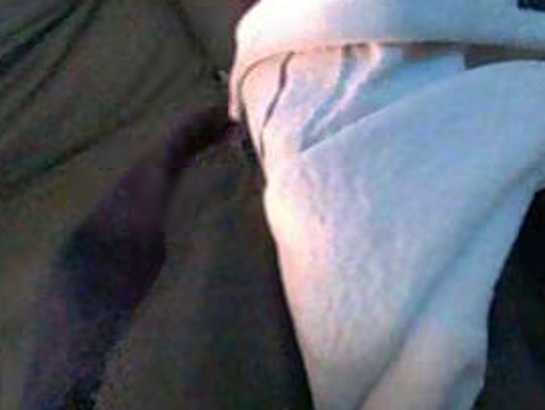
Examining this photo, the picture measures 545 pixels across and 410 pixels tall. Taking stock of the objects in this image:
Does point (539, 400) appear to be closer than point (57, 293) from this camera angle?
Yes

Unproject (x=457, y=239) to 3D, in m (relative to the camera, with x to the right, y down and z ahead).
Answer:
(0.014, 0.003, 0.065)

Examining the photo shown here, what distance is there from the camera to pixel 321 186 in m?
0.07

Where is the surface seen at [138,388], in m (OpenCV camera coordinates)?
(-0.011, 0.014, 0.065)

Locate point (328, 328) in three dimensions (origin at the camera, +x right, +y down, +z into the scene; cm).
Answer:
(0.4, 0.9, 6.2)

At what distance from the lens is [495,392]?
6.2 cm

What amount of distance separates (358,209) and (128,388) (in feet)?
0.08

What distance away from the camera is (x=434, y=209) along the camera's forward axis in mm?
65

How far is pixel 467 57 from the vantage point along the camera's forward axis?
72 mm

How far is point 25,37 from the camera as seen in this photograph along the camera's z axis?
984mm

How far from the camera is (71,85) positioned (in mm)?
1001

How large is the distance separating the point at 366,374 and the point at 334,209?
0.01 m

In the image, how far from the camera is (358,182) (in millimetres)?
65

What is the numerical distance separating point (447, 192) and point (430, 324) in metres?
0.01

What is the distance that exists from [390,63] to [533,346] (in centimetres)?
2.6

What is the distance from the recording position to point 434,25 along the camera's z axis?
2.68 inches

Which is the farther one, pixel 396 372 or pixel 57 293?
pixel 57 293

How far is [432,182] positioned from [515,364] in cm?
1.5

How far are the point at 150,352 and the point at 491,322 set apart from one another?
2.7 cm

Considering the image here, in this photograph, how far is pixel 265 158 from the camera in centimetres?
7.2

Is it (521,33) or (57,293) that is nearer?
(521,33)
